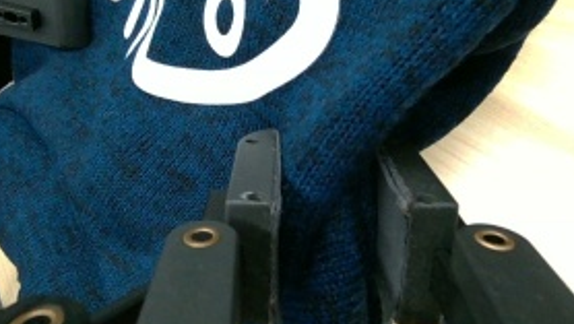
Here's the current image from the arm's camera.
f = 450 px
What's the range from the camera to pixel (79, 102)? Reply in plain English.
I'd estimate 6.9 in.
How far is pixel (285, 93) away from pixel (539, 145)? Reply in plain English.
11.1 in or so.
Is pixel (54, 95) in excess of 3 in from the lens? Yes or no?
Yes.
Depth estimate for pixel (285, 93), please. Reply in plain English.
Roughly 3.9 in from the viewpoint.
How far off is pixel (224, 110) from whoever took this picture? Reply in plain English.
I'd say 4.7 in.
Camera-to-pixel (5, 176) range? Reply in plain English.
I'd say 6.9 in.
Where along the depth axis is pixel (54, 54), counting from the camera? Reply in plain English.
I'd estimate 7.7 in.
